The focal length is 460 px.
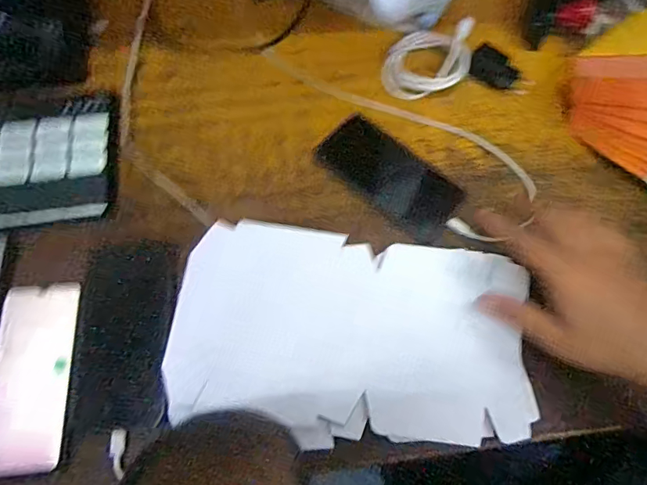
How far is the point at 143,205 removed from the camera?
493mm

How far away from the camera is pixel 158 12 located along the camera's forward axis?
557 millimetres

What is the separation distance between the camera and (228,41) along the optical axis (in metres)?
0.570

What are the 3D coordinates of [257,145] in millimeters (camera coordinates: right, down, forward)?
(-72, -109, 521)

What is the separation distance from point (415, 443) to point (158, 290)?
0.278 meters

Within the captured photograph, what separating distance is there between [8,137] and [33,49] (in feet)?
0.342

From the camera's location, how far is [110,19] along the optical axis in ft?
1.894

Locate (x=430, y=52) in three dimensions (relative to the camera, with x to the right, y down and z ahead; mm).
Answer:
(124, -219, 522)

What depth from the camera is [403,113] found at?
0.526 m

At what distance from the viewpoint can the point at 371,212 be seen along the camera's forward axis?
0.485 m

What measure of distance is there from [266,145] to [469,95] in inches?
9.58

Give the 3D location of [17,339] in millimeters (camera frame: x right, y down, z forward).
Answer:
(-270, 86, 430)

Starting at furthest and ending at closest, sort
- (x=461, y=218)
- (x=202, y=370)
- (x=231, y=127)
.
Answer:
(x=231, y=127) > (x=461, y=218) > (x=202, y=370)

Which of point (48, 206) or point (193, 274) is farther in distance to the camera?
point (48, 206)

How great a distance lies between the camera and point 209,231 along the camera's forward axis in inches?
18.03

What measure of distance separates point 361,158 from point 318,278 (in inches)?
5.66

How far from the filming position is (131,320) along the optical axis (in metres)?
0.446

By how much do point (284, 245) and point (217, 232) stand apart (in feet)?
0.217

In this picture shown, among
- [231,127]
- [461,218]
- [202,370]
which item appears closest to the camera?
[202,370]

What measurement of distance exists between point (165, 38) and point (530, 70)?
0.440 m

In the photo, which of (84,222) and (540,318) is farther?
(84,222)

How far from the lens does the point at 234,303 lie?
17.25 inches

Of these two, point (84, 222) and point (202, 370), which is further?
point (84, 222)
